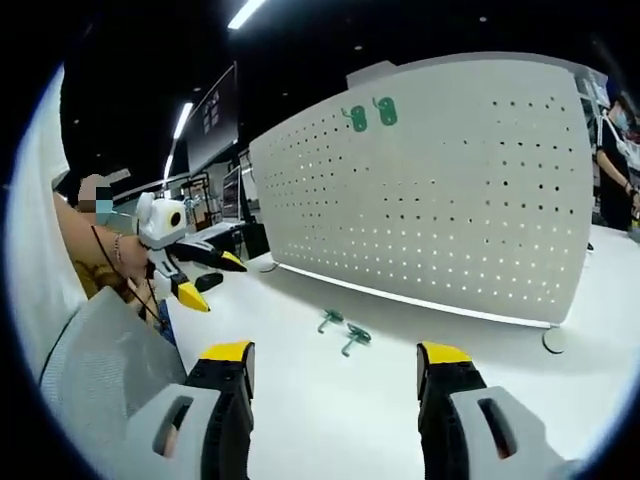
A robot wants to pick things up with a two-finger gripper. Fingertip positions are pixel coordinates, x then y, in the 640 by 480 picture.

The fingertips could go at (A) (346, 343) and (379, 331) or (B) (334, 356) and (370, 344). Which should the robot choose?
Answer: A

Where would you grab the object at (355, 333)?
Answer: [[343, 322], [373, 352]]

